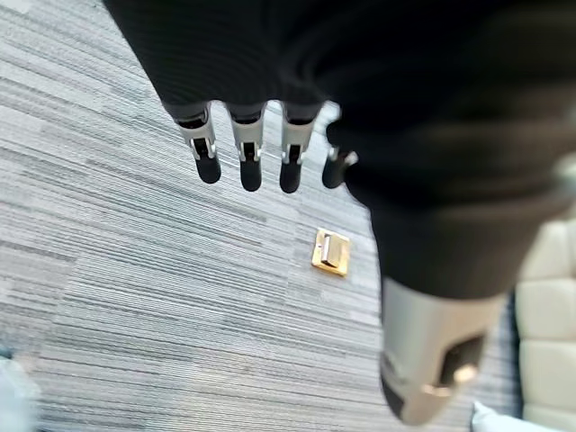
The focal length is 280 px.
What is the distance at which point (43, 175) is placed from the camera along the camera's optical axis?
51.3 centimetres

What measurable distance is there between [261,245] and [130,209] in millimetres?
277

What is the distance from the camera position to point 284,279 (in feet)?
2.201

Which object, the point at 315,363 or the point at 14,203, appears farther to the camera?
the point at 315,363

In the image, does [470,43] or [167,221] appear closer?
[470,43]

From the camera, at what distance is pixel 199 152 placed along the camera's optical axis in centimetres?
16.3

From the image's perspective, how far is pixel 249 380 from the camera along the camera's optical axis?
58.8cm

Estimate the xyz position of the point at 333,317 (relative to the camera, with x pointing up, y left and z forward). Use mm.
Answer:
(-213, -99, 705)

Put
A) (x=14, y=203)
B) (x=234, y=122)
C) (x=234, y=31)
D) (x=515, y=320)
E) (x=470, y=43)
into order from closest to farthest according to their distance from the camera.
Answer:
(x=470, y=43), (x=234, y=31), (x=234, y=122), (x=14, y=203), (x=515, y=320)

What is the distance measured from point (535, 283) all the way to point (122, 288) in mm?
1255

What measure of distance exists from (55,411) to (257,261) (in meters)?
0.421

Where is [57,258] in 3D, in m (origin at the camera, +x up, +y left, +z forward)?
(-0.046, 0.410, 0.491)

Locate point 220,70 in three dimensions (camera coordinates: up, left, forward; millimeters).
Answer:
(46, 21, 81)

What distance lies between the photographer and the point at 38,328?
0.459 meters

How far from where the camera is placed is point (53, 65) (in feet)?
1.828

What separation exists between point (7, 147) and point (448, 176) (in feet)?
2.359

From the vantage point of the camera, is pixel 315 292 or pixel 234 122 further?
pixel 315 292

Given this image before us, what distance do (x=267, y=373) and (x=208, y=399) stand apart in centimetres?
12.6

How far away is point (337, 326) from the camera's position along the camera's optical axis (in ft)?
2.313

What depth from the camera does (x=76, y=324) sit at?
0.483 meters

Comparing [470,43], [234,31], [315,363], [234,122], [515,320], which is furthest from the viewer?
[515,320]

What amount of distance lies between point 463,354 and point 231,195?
62.9 centimetres

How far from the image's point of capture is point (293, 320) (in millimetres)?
659
